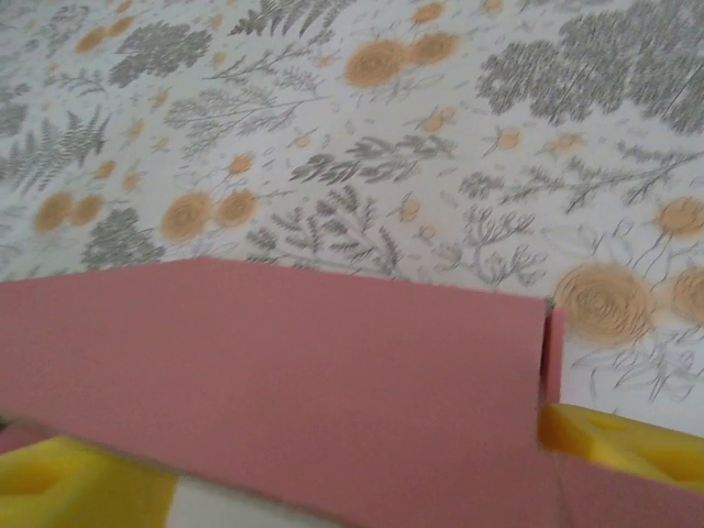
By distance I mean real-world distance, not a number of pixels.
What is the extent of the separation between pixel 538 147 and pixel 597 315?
3.84 inches

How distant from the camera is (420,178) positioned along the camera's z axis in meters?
0.251

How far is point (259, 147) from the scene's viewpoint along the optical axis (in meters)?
0.308

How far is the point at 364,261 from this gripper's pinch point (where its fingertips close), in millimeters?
151

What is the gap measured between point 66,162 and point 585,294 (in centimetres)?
42.6

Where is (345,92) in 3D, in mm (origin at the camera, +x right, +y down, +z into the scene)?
(-7, -121, 303)

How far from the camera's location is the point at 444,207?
23.8cm

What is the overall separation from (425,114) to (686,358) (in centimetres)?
18.8

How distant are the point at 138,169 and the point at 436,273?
26.2 centimetres

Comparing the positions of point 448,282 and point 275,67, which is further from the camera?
point 275,67

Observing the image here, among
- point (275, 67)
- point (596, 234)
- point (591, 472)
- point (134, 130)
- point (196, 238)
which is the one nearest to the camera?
point (591, 472)

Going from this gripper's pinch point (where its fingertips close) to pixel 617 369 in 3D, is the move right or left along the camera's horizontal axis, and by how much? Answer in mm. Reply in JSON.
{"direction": "right", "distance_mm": 109}

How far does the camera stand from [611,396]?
0.175 m

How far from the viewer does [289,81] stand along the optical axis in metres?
0.329

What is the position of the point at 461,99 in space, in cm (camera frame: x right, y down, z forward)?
(6.6, -10.2, 26.6)

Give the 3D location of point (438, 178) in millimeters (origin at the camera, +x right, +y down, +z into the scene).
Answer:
(48, -49, 247)

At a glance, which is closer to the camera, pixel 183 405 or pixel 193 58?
pixel 183 405

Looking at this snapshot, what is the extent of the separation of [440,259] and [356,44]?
19.3 centimetres

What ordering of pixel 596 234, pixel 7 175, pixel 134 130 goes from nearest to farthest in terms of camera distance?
pixel 596 234
pixel 134 130
pixel 7 175

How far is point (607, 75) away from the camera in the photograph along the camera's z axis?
0.239 meters

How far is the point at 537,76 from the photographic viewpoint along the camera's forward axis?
0.837ft

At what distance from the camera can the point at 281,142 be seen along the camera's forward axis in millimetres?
303

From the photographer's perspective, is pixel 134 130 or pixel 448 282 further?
pixel 134 130

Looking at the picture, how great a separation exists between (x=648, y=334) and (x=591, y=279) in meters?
0.032

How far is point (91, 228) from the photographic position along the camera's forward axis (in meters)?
0.333

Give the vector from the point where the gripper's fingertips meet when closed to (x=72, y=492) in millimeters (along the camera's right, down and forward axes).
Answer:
(-41, -3, -33)

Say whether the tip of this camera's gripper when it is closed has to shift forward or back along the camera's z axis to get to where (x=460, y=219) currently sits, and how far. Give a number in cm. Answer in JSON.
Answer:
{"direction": "forward", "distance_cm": 13.9}
